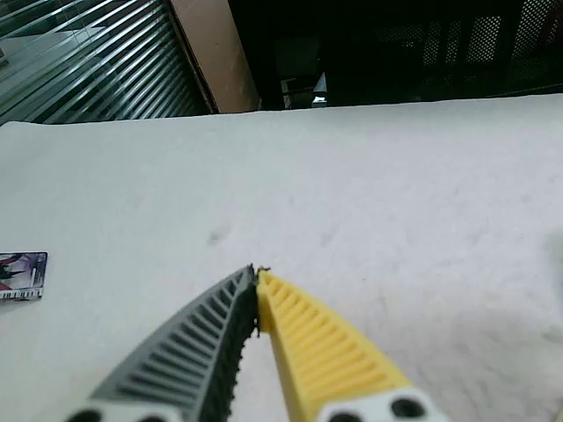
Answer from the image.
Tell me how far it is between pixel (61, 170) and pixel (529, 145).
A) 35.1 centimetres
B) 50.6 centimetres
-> B
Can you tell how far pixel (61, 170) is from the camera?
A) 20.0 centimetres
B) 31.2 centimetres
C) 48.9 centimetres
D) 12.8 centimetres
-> C
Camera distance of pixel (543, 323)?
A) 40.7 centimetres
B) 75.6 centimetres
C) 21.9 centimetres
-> C
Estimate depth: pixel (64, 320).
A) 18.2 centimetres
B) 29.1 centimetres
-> B
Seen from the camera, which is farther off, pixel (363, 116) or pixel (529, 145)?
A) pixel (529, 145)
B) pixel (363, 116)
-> B
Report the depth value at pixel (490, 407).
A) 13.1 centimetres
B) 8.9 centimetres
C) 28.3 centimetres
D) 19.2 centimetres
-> D
